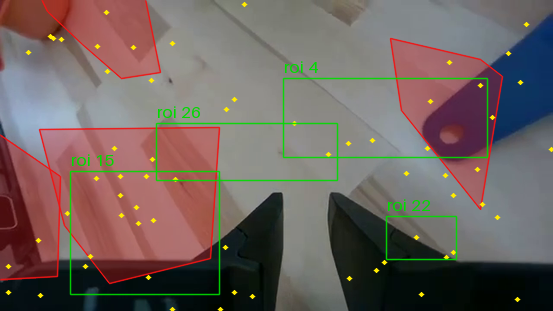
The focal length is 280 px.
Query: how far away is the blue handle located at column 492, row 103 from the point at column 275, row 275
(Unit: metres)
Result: 0.127m
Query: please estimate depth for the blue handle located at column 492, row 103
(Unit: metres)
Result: 0.130m
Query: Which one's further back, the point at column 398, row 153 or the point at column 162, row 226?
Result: the point at column 162, row 226
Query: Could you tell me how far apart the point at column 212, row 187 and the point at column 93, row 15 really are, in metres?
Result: 0.277m
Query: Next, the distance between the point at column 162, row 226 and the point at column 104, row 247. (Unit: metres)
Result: 0.061m
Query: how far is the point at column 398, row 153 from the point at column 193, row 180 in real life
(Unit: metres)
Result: 0.140m
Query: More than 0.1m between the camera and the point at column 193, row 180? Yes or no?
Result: yes
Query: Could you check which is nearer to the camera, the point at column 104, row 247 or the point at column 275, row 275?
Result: the point at column 275, row 275
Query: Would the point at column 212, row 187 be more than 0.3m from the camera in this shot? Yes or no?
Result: no
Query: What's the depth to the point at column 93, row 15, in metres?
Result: 0.318m
